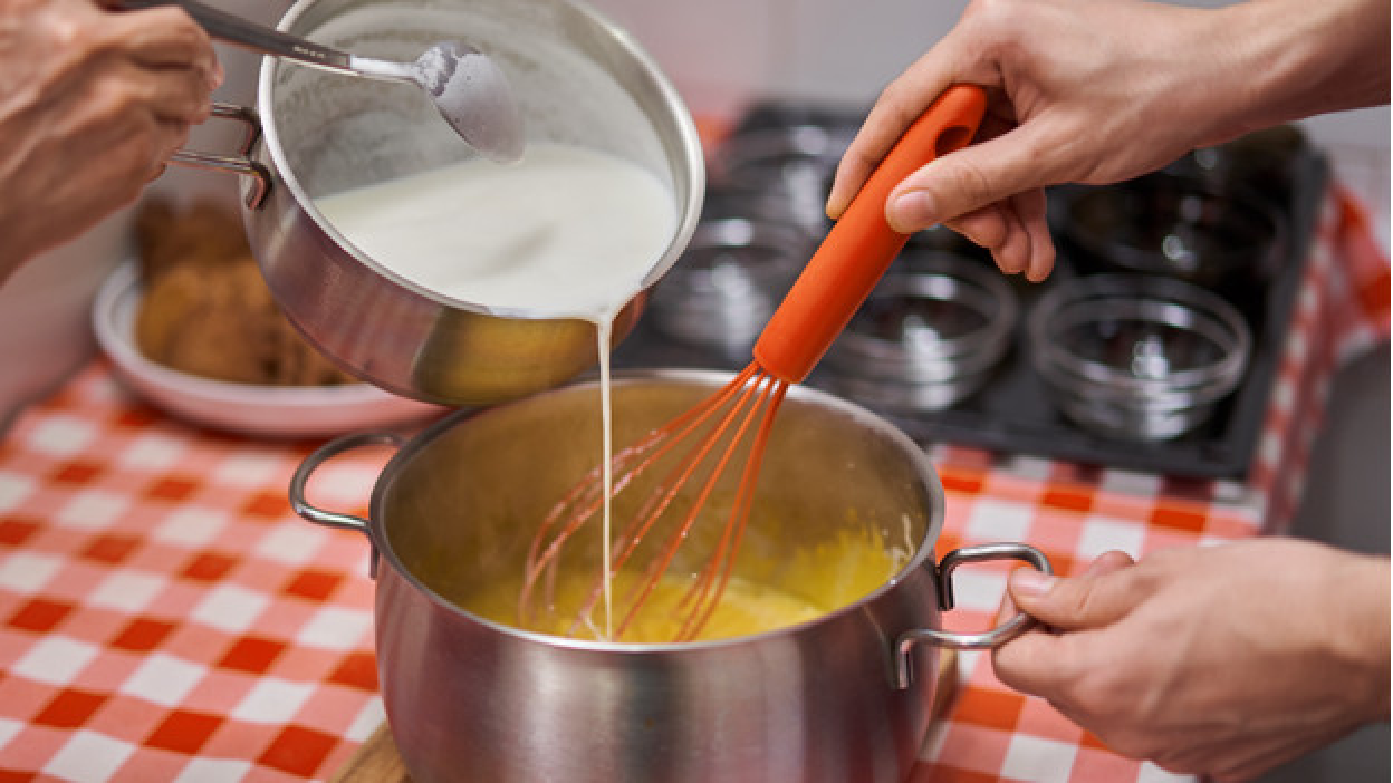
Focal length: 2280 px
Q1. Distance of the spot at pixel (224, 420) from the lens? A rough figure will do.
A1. Approximately 105 cm.

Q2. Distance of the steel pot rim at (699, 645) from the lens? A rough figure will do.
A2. Approximately 72 cm.

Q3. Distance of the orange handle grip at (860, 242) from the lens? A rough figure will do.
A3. Approximately 80 cm.

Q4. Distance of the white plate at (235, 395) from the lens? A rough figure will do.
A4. Approximately 103 cm.

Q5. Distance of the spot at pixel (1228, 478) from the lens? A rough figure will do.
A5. Approximately 102 cm.

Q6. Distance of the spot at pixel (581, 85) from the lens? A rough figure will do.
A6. Approximately 87 cm.

